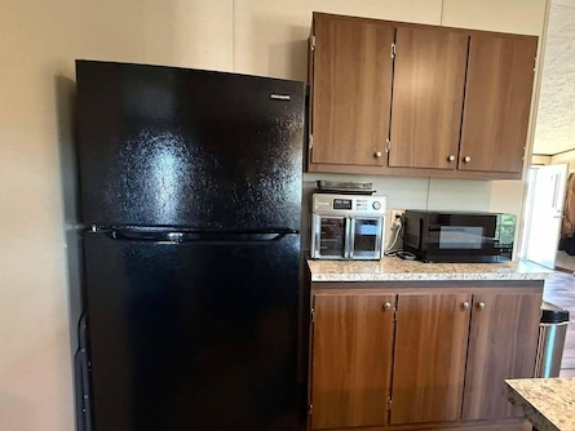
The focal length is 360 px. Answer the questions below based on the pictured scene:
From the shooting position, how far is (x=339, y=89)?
6.01 feet

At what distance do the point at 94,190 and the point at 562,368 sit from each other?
10.6ft

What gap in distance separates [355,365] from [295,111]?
1225mm

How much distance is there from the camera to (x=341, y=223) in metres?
1.86

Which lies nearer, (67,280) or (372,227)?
(67,280)

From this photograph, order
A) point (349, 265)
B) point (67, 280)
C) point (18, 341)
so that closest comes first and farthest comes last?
point (18, 341), point (67, 280), point (349, 265)

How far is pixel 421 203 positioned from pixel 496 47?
92 centimetres

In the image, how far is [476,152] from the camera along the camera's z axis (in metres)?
1.87

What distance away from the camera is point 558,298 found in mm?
4216

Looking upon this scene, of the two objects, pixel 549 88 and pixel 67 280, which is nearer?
pixel 67 280

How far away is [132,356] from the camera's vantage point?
1.43 m

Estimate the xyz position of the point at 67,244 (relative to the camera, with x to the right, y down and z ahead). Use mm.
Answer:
(-824, 119, 1484)

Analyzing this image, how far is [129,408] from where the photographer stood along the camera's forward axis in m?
1.44

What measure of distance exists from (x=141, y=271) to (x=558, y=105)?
5.00 meters

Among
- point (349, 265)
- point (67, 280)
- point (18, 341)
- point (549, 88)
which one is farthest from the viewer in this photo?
point (549, 88)

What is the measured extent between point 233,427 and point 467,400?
1.22 meters

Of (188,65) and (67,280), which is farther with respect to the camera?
(188,65)

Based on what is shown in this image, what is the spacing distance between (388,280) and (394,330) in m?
0.27

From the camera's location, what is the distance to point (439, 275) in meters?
1.65

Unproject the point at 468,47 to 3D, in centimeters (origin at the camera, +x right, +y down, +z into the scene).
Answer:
(95, -87, 181)

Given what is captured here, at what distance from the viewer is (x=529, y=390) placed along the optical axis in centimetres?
68

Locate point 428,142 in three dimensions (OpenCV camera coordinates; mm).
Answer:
(765, -388, 1864)

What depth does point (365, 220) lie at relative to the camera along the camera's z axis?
186 cm
